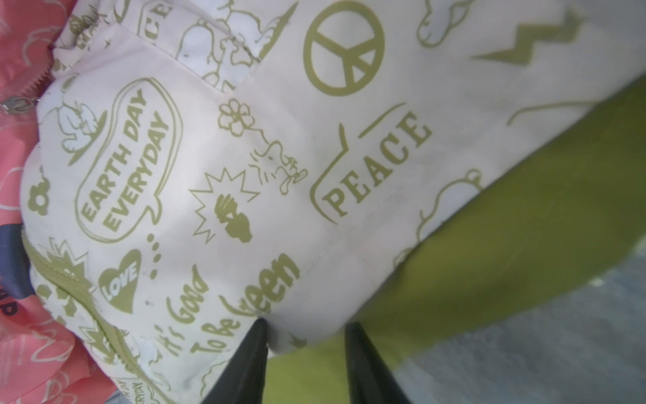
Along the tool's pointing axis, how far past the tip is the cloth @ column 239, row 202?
1.0 in

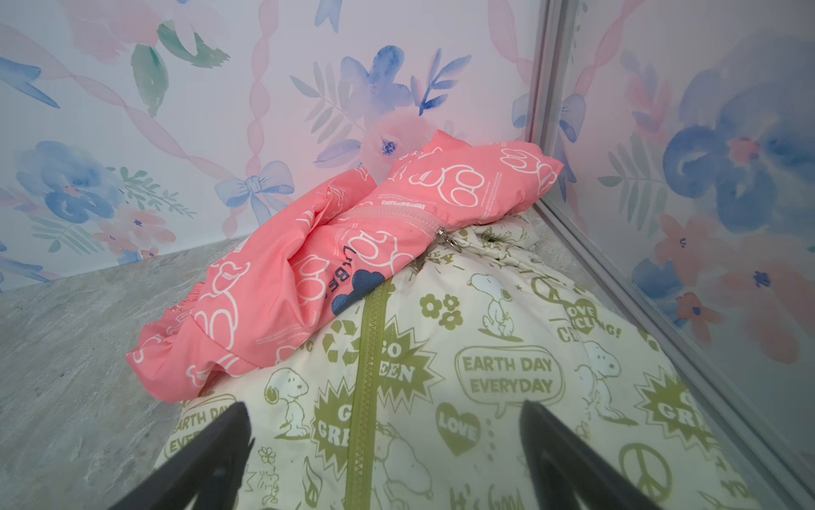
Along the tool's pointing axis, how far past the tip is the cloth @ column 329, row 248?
5.6 in

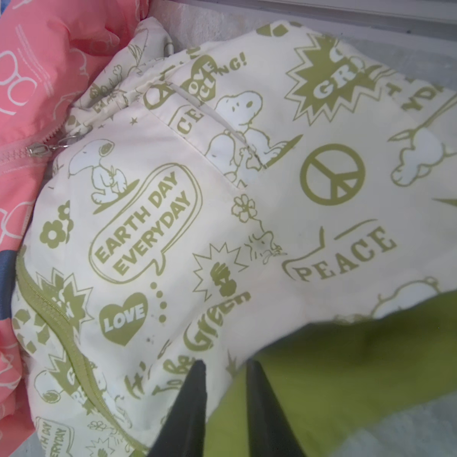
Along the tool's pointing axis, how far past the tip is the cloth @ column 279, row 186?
3.0 in

